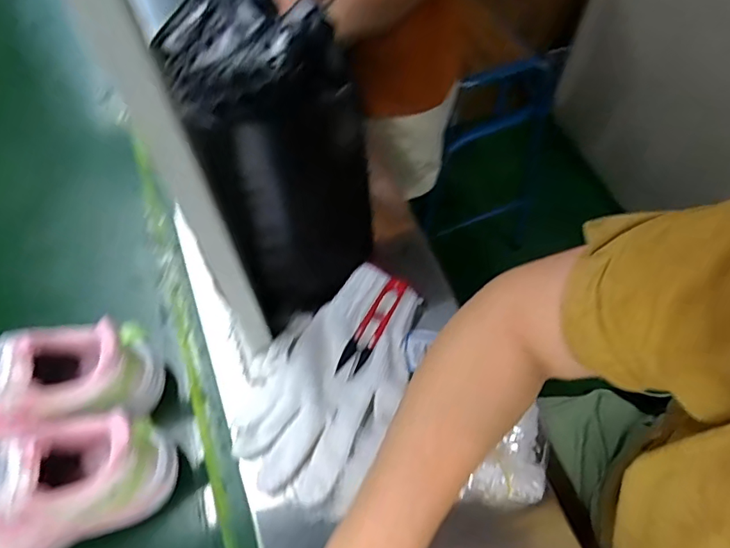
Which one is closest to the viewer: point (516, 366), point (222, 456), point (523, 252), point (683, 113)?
point (516, 366)

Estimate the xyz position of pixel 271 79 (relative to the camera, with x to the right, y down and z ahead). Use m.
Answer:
(-0.065, -0.132, 0.370)

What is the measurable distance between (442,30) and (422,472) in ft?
2.18

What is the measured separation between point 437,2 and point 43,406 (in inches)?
25.66

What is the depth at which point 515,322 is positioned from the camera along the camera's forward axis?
313 mm

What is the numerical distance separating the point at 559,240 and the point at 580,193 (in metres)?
0.54

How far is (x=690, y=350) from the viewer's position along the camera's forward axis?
229 mm

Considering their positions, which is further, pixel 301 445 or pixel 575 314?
pixel 301 445

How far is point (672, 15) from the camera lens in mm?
1279

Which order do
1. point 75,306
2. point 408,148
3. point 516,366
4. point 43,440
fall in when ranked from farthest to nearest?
1. point 408,148
2. point 75,306
3. point 43,440
4. point 516,366

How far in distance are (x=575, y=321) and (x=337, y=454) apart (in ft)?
0.74

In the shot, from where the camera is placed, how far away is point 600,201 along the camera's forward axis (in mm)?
1753

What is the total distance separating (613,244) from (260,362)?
30.6 cm

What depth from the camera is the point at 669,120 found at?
5.016 ft

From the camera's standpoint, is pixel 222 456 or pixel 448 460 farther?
pixel 222 456

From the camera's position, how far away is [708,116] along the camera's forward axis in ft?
4.93

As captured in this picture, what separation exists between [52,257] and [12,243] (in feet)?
0.18

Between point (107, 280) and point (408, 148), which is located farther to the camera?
point (408, 148)

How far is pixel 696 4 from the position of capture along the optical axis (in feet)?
4.08

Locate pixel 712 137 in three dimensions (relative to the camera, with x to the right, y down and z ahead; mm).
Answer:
(1028, -396, 1554)

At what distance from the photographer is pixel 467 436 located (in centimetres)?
30.3

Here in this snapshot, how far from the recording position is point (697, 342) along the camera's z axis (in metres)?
0.23

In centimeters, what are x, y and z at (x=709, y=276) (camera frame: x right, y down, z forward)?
(14.8, 0.2, 21.9)
